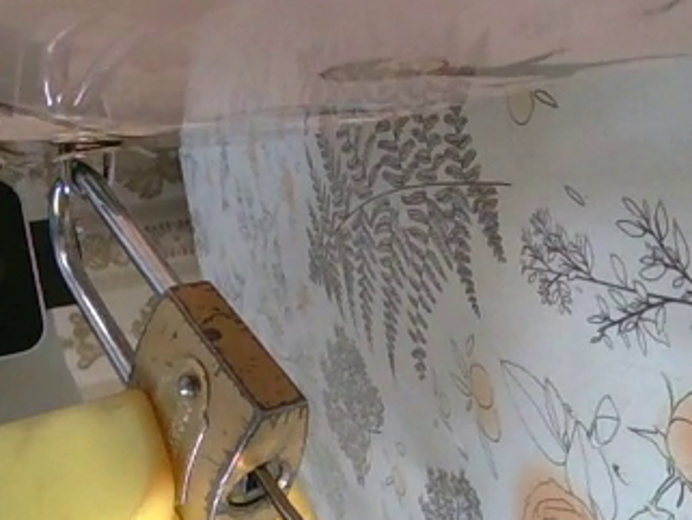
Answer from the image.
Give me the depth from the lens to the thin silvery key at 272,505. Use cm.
11.2 centimeters

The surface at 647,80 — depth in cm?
11.5 centimeters

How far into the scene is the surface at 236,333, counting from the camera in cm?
10.9 centimeters

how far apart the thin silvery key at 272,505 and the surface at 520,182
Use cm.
7.5 centimeters

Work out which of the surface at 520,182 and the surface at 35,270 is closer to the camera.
The surface at 520,182

